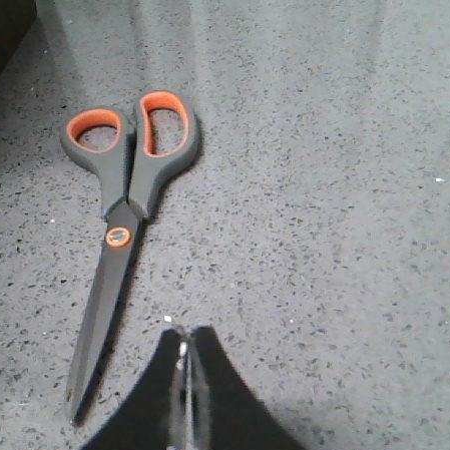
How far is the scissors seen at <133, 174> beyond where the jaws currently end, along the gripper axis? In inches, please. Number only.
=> 5.7
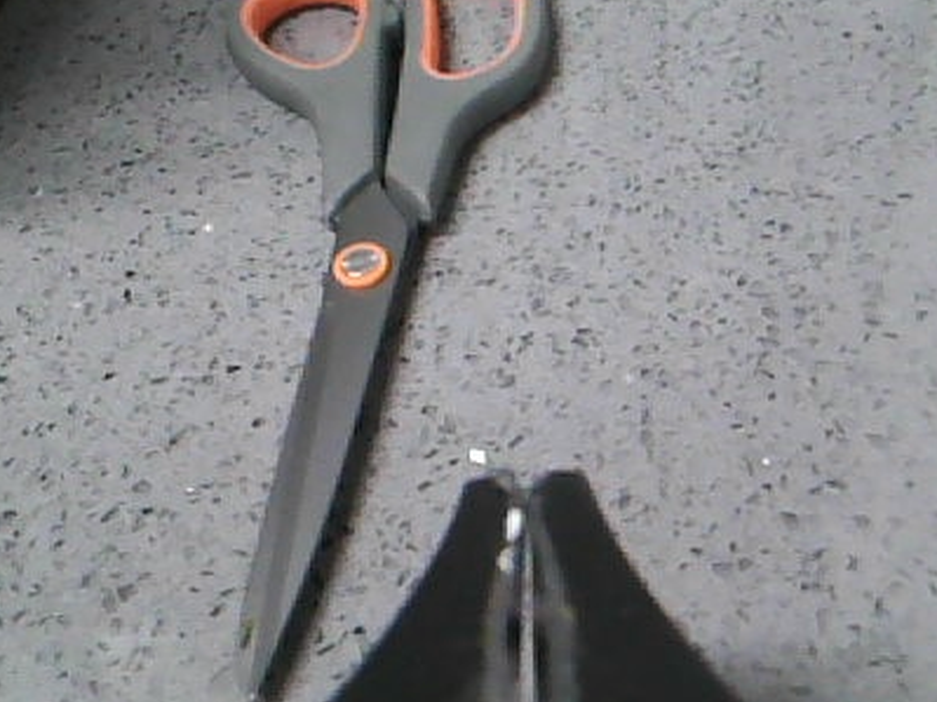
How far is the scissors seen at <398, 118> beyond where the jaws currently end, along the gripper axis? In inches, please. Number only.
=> 5.7
